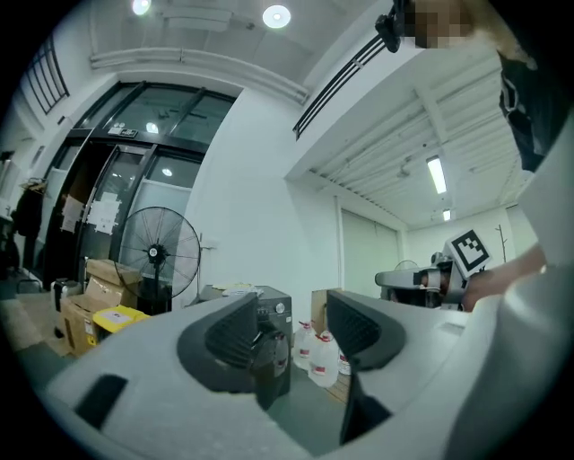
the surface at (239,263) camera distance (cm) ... 146.0
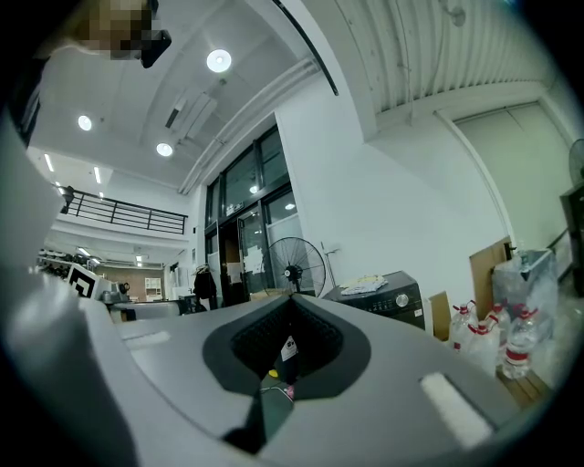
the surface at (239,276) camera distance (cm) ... 324.7
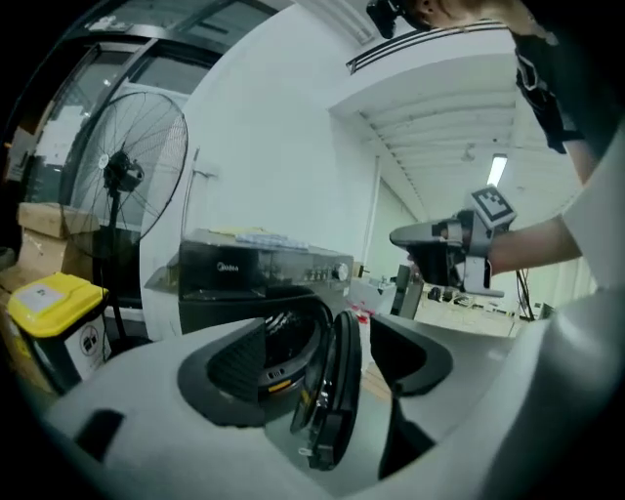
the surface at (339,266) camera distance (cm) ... 54.3
